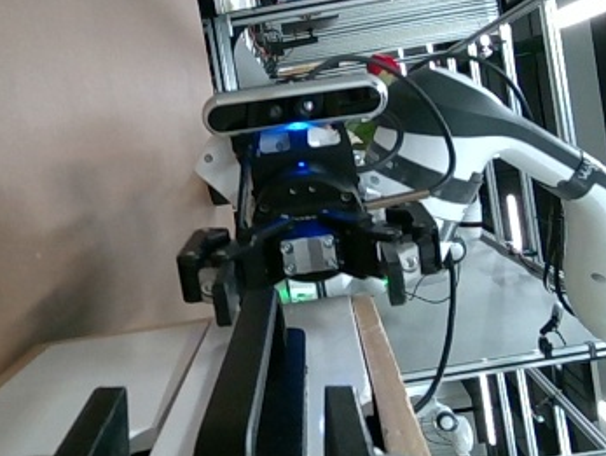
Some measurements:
Could you work out the distance between the surface at 250,324 and the surface at 234,254? No need to be exact. Answer in a sentence.
They're about 6 inches apart.
Would you say the handle at 247,402 is behind the surface at 250,324, depth-wise, from the camera's view? Answer yes or no.
No
How far is the surface at 296,441 from me, looking through this camera? No need to be exact. Tell me briefly.
Close to 8 inches.
From this vantage point, how far off is the surface at 70,72? No need to be exact. Tell me briefly.
Somewhere near 22 inches.
I'm checking: the surface at 116,315 further than 34 inches from the camera? Answer yes or no.
No
The surface at 266,435 is less than 3 inches from camera, true? Answer yes or no.
No
please estimate depth for the surface at 421,238
No need to be exact. Tell me briefly.
Somewhere near 16 inches.
